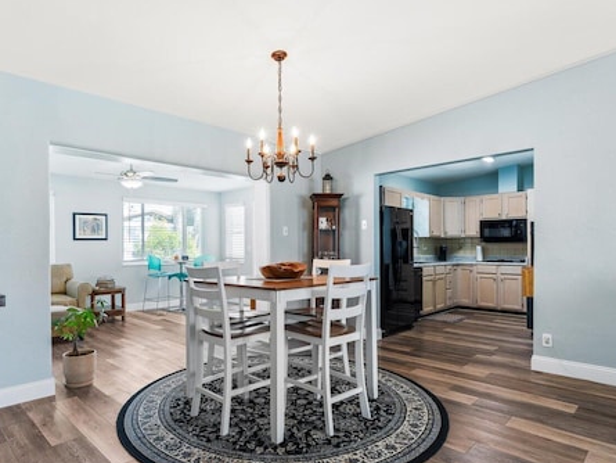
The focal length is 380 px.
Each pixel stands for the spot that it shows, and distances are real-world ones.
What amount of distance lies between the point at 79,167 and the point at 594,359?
6.56 m

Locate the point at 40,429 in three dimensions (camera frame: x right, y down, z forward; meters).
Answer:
(-1.69, 1.25, 2.20)

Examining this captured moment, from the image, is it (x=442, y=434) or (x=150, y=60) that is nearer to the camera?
(x=442, y=434)

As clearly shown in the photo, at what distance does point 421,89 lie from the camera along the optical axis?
372 centimetres

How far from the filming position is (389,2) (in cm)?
236

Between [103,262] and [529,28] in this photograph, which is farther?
[103,262]

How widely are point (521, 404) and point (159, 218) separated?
6.58 metres

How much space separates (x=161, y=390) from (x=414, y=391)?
200cm

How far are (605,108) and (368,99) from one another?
1930mm

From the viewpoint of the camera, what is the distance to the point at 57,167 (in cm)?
545

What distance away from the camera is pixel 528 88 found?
3770mm

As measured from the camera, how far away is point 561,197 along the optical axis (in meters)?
3.57

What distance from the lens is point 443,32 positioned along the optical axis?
2.77 meters

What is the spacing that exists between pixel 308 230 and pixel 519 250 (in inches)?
165

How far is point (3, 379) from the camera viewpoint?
8.40ft

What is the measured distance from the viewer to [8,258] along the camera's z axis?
2.62 m

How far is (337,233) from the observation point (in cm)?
510

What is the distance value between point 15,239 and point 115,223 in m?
4.24

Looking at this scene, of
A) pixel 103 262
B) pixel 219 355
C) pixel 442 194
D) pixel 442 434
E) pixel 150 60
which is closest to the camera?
pixel 442 434

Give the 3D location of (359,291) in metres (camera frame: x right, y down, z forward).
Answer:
(0.32, 0.39, 2.46)

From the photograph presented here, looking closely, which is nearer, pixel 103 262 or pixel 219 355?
pixel 219 355

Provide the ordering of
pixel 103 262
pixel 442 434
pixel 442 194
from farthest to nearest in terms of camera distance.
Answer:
pixel 442 194
pixel 103 262
pixel 442 434

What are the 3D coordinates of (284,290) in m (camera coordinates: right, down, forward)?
(-0.15, 0.35, 2.19)
